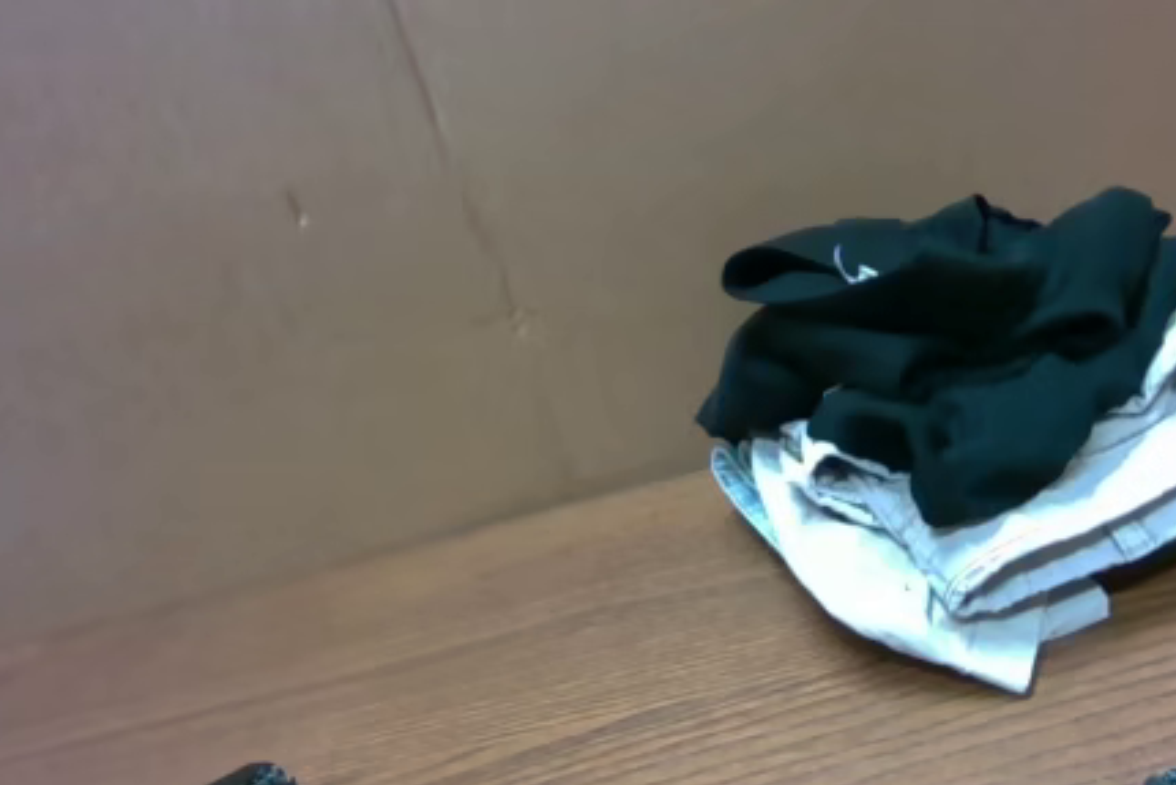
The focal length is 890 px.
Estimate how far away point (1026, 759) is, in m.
0.326
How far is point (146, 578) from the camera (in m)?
0.664
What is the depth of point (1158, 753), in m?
0.312
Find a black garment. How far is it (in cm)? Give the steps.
Location: (983, 343)
Opposite edges: (720, 375), (1154, 349)
Size in pixels = sqrt((1154 - 720)^2 + (375 - 349)^2) = 435 px
Physical size: about 20.6 cm
Depth = focal length * physical size / size in pixels = 890 * 20.6 / 435 = 42.1 cm
